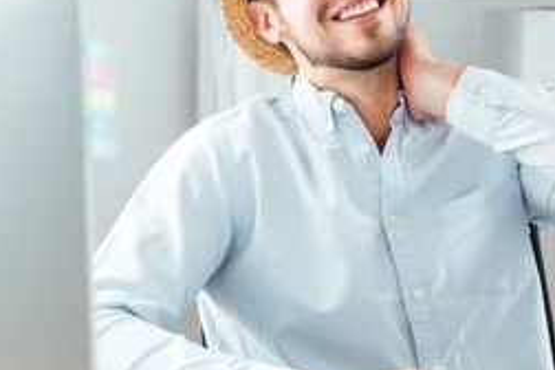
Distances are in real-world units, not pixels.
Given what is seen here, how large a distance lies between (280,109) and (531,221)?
38 centimetres

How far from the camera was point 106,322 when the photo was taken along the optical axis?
5.14 ft

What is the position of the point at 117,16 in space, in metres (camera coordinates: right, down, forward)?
(-0.30, -0.32, 2.49)

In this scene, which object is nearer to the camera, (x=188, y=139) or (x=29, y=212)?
(x=29, y=212)

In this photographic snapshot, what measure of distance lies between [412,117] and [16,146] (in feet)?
3.30

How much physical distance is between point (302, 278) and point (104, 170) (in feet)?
2.90

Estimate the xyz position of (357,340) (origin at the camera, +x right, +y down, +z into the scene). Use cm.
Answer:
(10, 20, 173)

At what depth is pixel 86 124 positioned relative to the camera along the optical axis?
2.81 ft

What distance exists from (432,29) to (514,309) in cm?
102

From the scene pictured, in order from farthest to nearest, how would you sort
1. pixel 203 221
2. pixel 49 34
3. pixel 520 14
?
1. pixel 520 14
2. pixel 203 221
3. pixel 49 34

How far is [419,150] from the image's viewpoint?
5.94ft

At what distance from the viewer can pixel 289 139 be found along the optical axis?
1.82 m

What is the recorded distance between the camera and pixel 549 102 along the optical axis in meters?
1.72

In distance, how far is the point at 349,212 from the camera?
176cm

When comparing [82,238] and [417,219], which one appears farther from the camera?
[417,219]

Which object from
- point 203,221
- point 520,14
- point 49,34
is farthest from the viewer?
point 520,14

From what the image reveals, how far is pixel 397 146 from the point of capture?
1796 mm

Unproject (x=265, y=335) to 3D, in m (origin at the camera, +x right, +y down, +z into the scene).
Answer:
(-0.02, 0.20, 1.77)

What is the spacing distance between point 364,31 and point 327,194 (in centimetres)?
22

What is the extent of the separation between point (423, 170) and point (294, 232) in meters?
0.19

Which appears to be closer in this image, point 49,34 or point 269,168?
point 49,34

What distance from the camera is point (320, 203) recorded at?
1.77m

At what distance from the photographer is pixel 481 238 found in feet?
5.86
